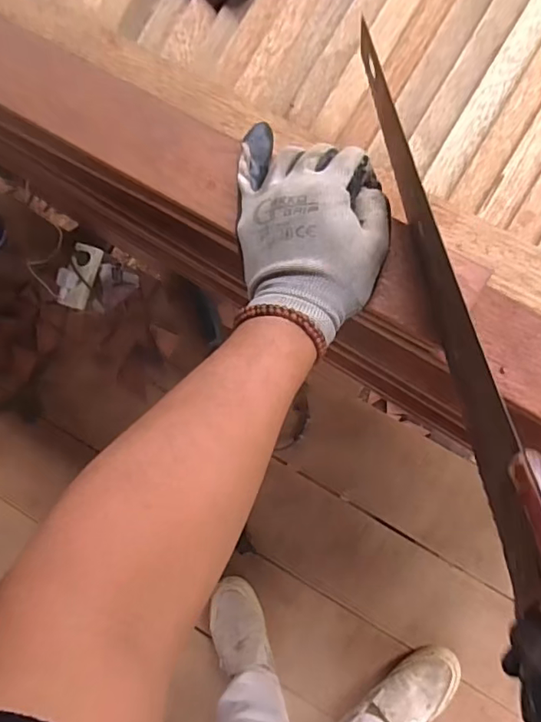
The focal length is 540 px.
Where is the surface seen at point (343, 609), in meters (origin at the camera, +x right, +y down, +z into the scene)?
(0.147, 0.500, 1.041)

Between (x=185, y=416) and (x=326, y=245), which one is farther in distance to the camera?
(x=326, y=245)

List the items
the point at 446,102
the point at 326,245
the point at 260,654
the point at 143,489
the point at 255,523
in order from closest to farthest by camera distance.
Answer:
the point at 143,489 < the point at 326,245 < the point at 446,102 < the point at 260,654 < the point at 255,523

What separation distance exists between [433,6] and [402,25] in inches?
1.12

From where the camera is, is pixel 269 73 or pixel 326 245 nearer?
pixel 326 245

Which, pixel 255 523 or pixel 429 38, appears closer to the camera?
pixel 429 38

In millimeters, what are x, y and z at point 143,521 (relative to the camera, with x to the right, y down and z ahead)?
(-54, 69, 228)

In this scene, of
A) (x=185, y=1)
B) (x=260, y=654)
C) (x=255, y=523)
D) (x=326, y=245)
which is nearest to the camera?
(x=326, y=245)

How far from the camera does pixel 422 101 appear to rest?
1.455ft

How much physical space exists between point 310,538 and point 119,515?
92.5 centimetres

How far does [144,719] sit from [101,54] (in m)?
0.49

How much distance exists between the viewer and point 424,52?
45.1 centimetres

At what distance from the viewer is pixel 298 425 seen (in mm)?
1103

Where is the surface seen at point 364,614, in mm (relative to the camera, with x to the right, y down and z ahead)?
(188, 507, 1036)

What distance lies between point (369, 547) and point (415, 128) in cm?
83.3

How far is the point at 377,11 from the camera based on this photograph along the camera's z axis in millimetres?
461

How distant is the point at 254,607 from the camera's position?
3.384 ft

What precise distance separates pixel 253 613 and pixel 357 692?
24.9cm

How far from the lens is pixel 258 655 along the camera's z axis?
0.99 metres

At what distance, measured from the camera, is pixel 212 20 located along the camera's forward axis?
48.9 centimetres

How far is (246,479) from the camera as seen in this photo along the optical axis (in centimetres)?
28.1

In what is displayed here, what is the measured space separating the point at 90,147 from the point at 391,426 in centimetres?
76.6

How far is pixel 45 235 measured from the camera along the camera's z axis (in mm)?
1359
